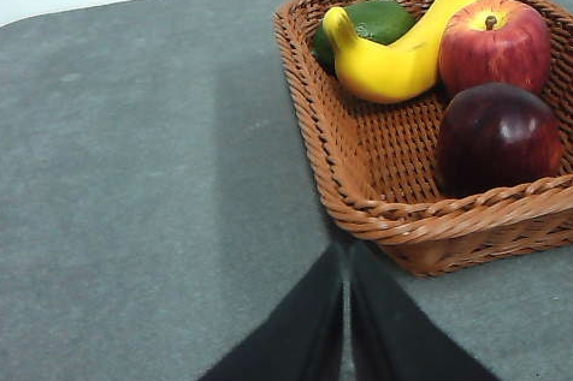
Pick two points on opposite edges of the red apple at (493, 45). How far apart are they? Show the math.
Real span ≈ 6.5 cm
Edge pixels: (441, 47), (549, 44)
Apparent span = √((549 − 441)² + (47 − 44)²) = 108 px
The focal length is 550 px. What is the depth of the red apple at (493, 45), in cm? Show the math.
Depth = focal length × real span ÷ apparent span = 550 × 6.5 ÷ 108 = 33.1 cm
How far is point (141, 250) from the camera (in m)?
0.305
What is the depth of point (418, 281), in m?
0.267
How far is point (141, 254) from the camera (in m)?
0.303
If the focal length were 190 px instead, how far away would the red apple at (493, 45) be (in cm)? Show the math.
Depth = focal length × real span ÷ apparent span = 190 × 6.5 ÷ 108 = 11.4 cm
